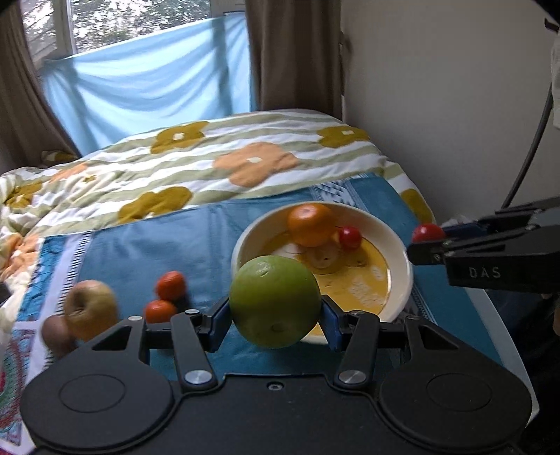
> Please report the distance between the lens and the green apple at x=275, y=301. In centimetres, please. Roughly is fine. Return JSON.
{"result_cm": 12}
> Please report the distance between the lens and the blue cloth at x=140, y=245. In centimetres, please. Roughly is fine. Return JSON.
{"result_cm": 36}
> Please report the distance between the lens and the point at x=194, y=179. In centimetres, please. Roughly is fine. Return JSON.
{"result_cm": 82}
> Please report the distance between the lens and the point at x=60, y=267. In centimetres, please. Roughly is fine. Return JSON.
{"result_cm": 33}
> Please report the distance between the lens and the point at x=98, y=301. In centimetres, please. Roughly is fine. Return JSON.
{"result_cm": 23}
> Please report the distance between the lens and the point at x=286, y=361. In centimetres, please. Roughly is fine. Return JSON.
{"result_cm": 23}
